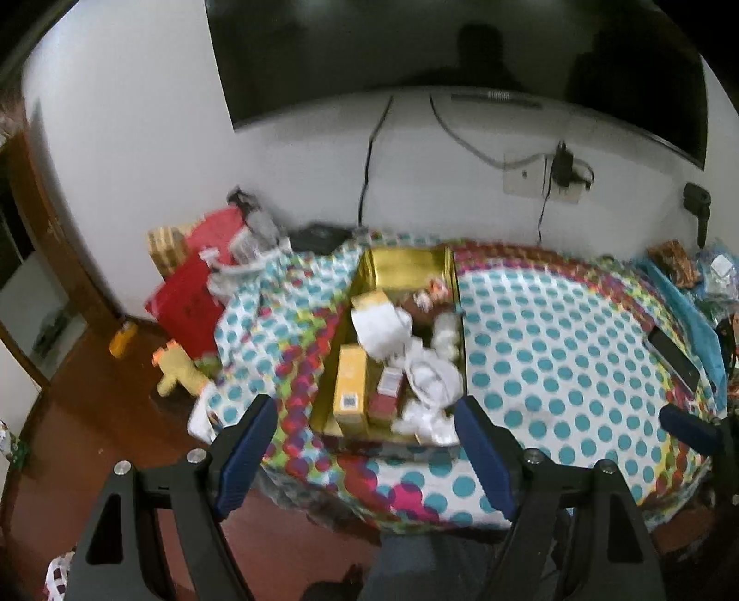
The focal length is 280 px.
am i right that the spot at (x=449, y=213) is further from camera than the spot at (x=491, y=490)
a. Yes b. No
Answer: a
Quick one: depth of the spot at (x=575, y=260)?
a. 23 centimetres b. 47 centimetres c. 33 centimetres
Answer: b
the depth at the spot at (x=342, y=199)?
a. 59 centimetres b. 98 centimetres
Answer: a
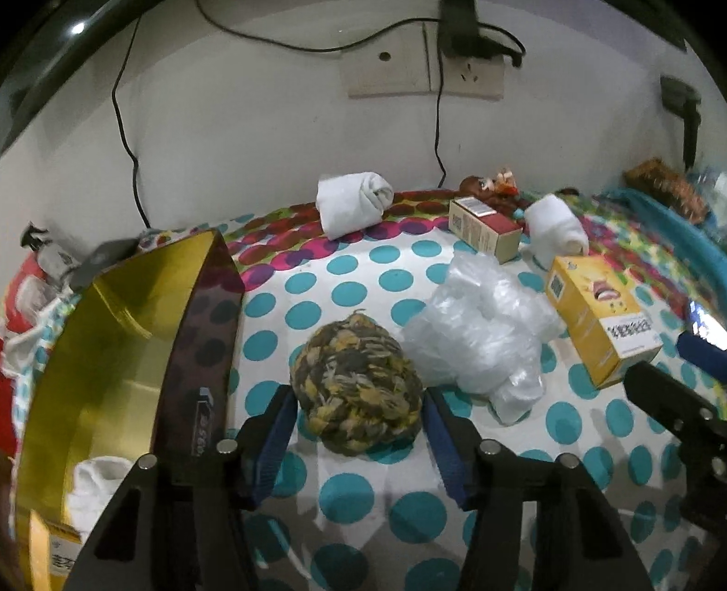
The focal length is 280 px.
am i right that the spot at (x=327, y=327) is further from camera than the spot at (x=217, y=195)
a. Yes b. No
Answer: b
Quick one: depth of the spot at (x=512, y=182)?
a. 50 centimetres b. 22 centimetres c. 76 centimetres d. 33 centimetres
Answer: b
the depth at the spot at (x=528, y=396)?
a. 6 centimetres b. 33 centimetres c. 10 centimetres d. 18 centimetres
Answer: c
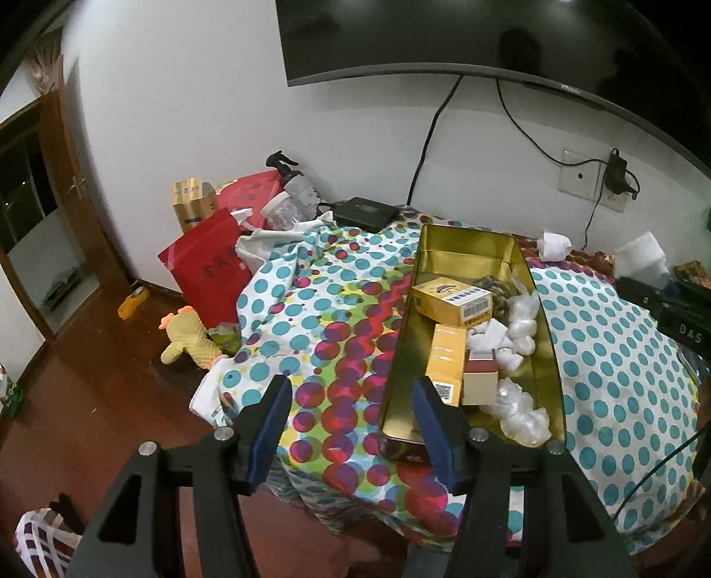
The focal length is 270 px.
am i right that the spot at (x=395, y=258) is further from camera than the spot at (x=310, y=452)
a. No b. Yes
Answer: b
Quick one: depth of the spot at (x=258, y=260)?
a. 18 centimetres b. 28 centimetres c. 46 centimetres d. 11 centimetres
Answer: c
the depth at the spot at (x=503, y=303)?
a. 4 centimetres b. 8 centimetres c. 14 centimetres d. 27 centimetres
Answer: d
